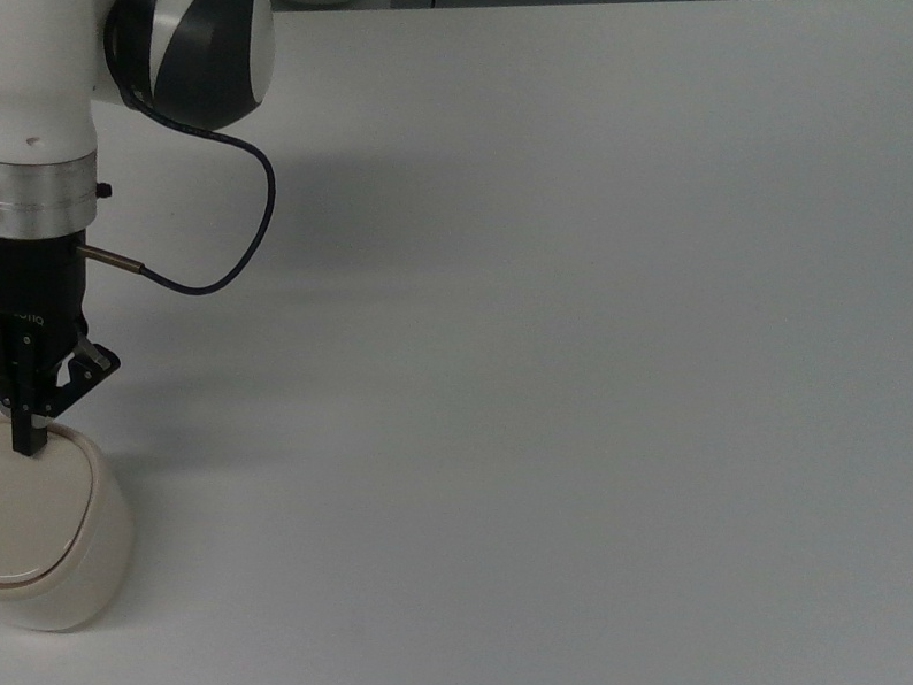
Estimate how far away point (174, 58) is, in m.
0.616
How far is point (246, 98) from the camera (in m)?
0.647
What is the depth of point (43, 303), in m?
0.635
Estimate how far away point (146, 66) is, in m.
0.622
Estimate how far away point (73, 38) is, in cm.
55.8
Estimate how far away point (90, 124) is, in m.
0.604
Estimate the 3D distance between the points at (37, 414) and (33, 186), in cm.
18.2
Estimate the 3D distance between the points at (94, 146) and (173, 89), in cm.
6.0
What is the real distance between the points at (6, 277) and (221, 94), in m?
0.171
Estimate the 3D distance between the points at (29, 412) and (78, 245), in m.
0.130
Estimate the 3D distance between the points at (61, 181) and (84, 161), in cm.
2.0
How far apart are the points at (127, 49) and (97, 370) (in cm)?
20.1
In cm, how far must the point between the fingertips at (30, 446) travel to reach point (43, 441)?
1.6
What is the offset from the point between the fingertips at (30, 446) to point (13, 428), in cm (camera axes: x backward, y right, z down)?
1.9, -0.5, -1.4
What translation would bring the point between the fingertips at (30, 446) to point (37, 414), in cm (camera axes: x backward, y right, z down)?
2.7, 1.5, -2.4
